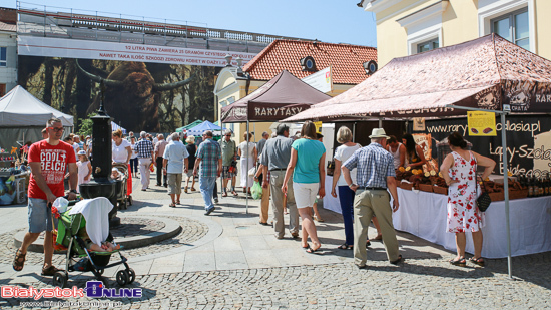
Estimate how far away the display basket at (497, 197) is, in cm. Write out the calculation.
Opposite edges: (489, 195), (504, 194)
Actual size ≈ 20.5 cm
Size in pixels = √((504 - 489)² + (195 - 194)²) = 15 px
Focal length ≈ 400 px
Distance from the camera = focal length · actual size / size in pixels = 400 · 20.5 / 15 = 546.7 cm
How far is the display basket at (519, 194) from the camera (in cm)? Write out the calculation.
Opposite edges: (508, 194), (527, 193)
Actual size ≈ 26.9 cm
Size in pixels = √((527 - 508)² + (194 - 193)²) = 19 px
Distance from the camera = focal length · actual size / size in pixels = 400 · 26.9 / 19 = 566.3 cm
